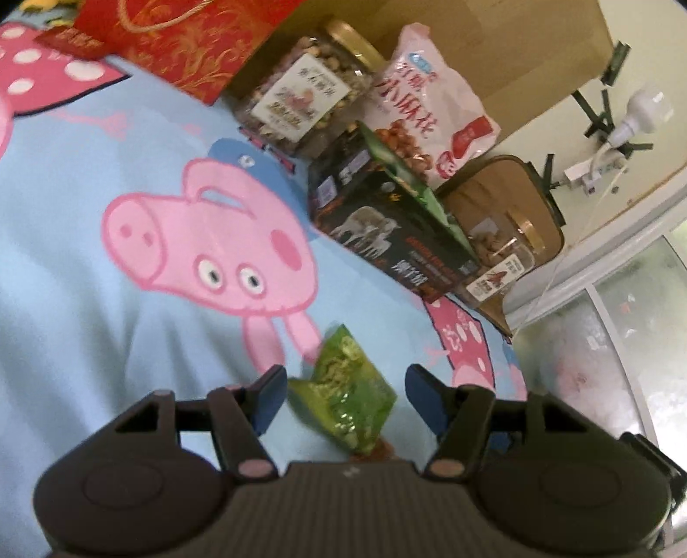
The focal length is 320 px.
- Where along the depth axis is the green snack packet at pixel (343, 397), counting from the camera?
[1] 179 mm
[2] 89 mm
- 1
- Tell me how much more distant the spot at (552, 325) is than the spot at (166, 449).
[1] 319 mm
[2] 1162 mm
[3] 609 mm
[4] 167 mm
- 3
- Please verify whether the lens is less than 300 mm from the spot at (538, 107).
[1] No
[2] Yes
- 1
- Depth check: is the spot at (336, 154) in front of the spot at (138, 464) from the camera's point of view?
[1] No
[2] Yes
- 1
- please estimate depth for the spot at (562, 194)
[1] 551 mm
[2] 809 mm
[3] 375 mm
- 1
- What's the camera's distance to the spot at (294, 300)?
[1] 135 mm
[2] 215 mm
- 2
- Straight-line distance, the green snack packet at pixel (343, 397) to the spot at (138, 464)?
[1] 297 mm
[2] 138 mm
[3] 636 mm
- 2
